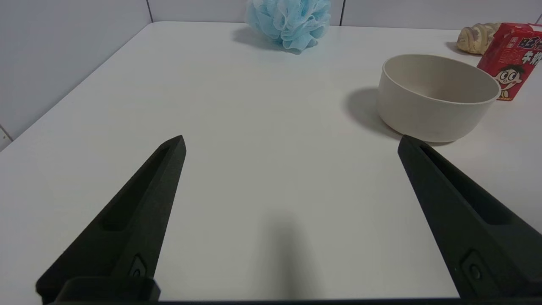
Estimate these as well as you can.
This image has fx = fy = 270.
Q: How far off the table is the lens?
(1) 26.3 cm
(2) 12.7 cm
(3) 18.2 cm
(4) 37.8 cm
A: 3
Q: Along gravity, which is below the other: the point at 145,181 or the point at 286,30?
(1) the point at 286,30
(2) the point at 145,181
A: 1
